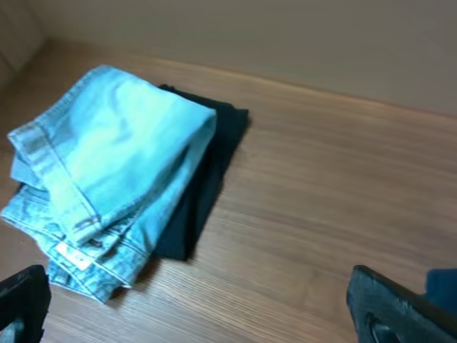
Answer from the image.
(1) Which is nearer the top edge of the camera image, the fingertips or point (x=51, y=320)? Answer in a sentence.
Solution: The fingertips are closer to the top edge than point (x=51, y=320).
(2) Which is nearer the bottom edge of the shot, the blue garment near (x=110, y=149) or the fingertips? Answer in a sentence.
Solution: The fingertips are nearer the bottom of the shot than the blue garment near (x=110, y=149).
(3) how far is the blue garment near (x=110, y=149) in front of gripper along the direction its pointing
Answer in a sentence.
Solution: The forward offset of the blue garment near (x=110, y=149) from the gripper's fingertips along the tool axis is 31.6 centimeters.
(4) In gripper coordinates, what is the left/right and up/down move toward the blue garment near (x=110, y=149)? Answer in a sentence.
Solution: The alignment correction needed for the blue garment near (x=110, y=149) in gripper coordinates is 12.2 centimeters left and 8.3 centimeters down.
